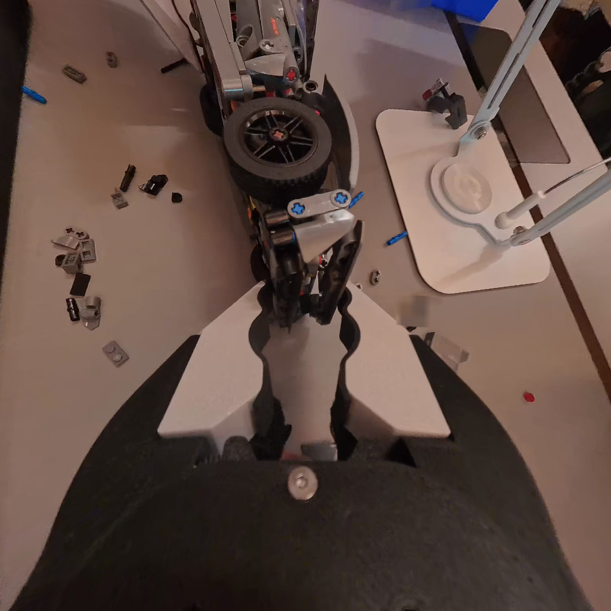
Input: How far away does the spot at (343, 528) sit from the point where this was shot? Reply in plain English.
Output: The spot at (343, 528) lies at roughly 0.044 m from the camera.
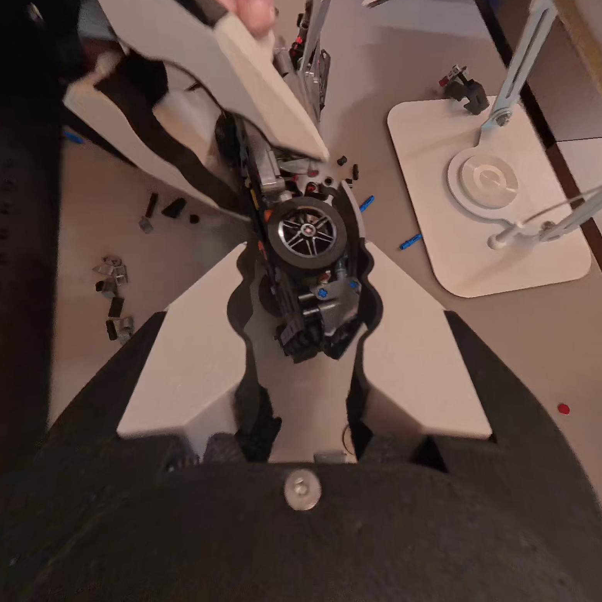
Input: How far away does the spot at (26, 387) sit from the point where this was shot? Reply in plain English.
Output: The spot at (26, 387) lies at roughly 0.230 m from the camera.
